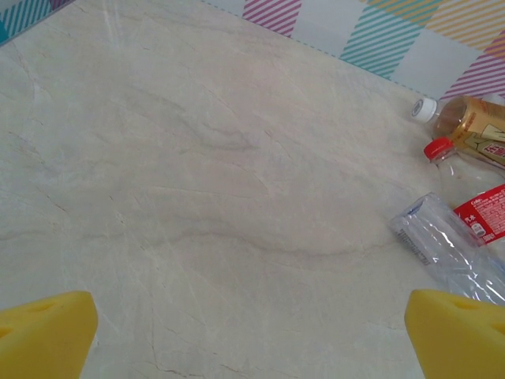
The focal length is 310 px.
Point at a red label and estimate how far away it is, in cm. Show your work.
Location: (485, 217)
Edges: (478, 195), (497, 239)
Size in the image = √((497 - 478)² + (239 - 195)²) = 48 px
True size ≈ 4.7 cm
Distance = focal length · true size / size in the image = 310 · 4.7 / 48 = 30.4 cm
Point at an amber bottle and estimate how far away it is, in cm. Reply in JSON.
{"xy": [473, 118], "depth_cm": 37.5}
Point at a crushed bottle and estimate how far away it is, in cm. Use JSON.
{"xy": [446, 245], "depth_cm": 29.4}
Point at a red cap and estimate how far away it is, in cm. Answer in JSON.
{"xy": [439, 147], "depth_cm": 36.3}
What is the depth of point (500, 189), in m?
0.314
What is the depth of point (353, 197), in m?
0.350
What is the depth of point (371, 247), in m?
0.320
